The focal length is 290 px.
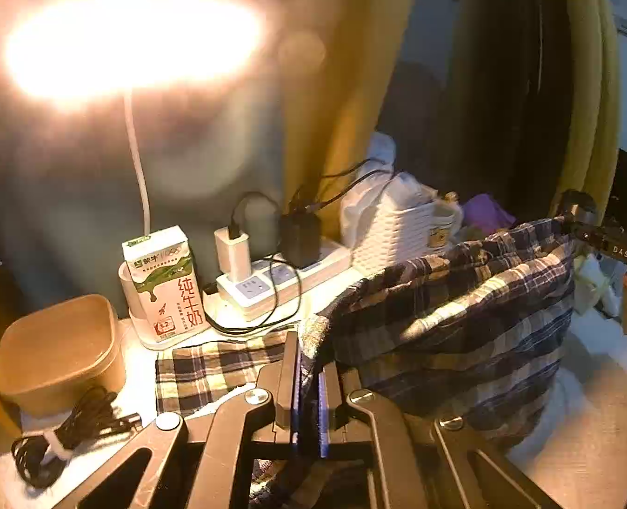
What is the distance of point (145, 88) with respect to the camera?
17.0 cm

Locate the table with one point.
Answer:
(590, 449)

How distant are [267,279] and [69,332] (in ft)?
0.813

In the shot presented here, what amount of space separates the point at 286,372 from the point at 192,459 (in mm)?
42

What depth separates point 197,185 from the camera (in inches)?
10.70

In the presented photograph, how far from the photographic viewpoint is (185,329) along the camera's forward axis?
286 mm

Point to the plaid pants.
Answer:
[450,314]

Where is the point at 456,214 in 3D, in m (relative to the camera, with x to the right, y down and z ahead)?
(0.256, -0.074, 0.470)

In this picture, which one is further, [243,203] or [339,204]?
[339,204]

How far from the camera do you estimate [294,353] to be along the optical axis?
98 mm

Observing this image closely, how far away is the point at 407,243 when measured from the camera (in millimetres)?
374

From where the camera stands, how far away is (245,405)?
0.235ft

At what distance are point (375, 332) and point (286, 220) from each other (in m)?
0.239

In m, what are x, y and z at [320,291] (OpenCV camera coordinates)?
(0.010, 0.049, 0.380)

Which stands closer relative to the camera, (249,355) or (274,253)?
(249,355)

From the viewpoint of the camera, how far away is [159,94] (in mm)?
184

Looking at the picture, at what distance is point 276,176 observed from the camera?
1.031 ft

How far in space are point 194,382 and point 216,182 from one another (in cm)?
20.0

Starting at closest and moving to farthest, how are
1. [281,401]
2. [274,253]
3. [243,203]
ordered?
1. [281,401]
2. [243,203]
3. [274,253]
